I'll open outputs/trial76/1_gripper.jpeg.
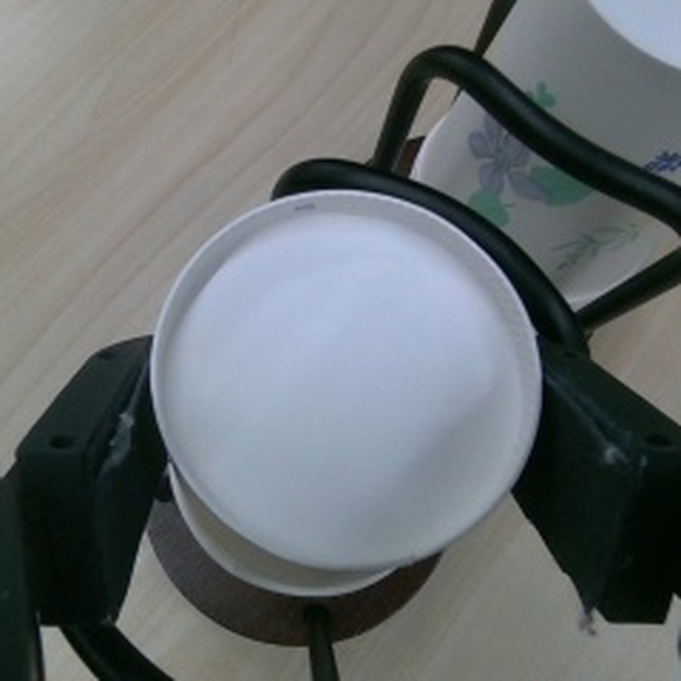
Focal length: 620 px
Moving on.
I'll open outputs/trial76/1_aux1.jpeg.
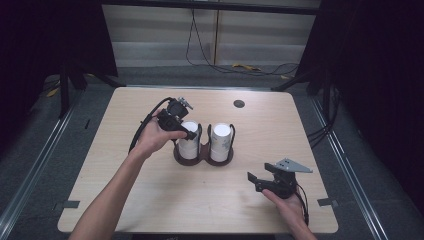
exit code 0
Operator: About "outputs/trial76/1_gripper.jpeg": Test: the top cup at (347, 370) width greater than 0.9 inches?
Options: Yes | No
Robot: Yes
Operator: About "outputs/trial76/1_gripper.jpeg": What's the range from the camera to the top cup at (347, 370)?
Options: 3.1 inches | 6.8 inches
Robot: 3.1 inches
